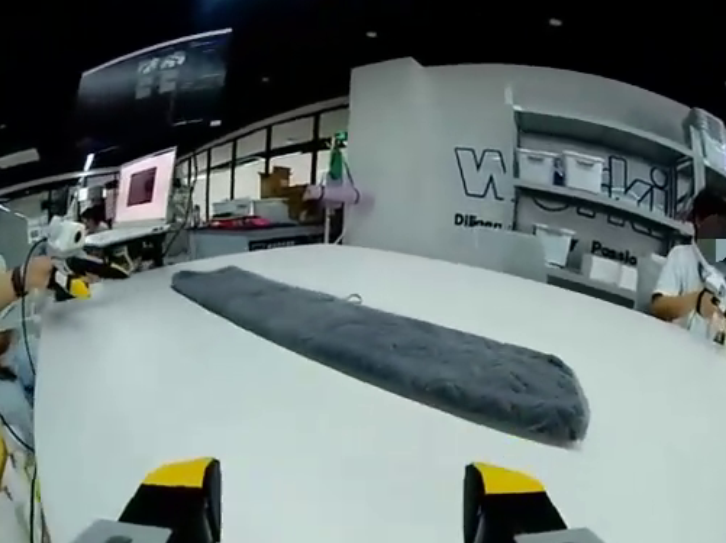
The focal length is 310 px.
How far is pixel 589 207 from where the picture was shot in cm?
203.3

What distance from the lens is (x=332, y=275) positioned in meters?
0.763

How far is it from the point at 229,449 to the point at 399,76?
10.962 feet

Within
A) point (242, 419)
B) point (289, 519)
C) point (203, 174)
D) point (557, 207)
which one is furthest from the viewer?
point (203, 174)

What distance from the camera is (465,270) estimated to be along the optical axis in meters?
1.004

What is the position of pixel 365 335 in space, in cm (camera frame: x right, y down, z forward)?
(0.4, 7.7, 36.3)

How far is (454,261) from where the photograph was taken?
2.783 m

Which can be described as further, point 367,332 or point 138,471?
point 367,332

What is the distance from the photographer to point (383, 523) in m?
0.134

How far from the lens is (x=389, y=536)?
12.4 centimetres

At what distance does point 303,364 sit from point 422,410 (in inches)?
5.62

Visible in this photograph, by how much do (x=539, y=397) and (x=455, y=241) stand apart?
2.650 meters

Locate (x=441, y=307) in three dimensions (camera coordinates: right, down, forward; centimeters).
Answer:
(14.9, 6.6, 56.3)

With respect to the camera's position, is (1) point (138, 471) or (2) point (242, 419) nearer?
(1) point (138, 471)

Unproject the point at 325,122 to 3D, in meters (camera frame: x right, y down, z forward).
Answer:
(-0.499, -2.168, 3.999)

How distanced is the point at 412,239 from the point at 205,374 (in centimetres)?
276.6

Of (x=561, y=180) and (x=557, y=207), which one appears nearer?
(x=561, y=180)

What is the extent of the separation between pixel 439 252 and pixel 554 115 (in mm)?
1663

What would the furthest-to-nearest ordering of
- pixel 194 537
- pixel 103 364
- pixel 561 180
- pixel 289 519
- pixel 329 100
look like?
pixel 329 100
pixel 561 180
pixel 103 364
pixel 289 519
pixel 194 537

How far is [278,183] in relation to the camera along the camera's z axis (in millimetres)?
3030

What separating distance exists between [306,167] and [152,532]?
4621 mm

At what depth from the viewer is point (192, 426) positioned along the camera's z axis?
199 millimetres

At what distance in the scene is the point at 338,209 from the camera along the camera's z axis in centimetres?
317.1
